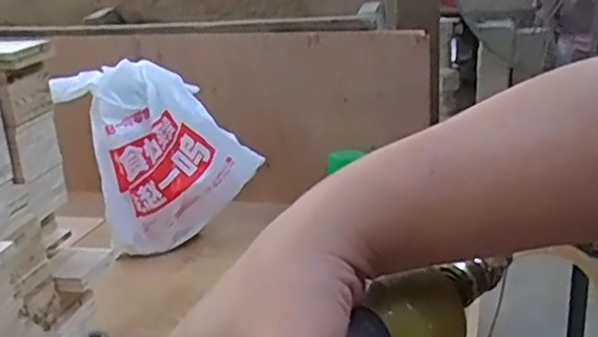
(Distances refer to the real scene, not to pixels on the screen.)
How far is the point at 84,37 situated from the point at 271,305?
98.5cm

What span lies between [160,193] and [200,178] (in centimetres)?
5.8

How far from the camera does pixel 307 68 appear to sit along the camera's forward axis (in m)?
1.051

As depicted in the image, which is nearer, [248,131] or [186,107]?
[186,107]

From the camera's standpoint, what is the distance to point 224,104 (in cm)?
112.6

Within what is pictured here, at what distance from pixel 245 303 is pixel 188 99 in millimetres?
704

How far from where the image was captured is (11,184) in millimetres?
636

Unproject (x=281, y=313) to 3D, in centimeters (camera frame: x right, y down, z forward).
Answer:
(-0.6, 4.7, 20.7)

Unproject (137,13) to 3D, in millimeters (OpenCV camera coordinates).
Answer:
(-302, -289, 1193)

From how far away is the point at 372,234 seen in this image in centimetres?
22.8

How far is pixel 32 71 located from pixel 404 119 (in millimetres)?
580

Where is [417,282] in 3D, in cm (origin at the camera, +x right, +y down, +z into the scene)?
(5.0, 4.9, 27.2)

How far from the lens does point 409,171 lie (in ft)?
0.771

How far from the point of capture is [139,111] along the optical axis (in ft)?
2.866

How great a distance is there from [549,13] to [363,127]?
0.632 m

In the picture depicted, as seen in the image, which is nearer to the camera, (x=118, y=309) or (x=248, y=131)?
(x=118, y=309)

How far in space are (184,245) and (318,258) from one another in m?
0.756

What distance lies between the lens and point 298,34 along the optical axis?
102.5cm

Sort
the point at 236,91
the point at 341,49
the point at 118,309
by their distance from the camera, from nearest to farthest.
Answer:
the point at 118,309 → the point at 341,49 → the point at 236,91

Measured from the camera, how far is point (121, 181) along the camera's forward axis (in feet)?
2.909

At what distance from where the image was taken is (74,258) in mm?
709

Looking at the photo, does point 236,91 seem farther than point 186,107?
Yes

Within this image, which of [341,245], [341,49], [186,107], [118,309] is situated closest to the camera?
[341,245]
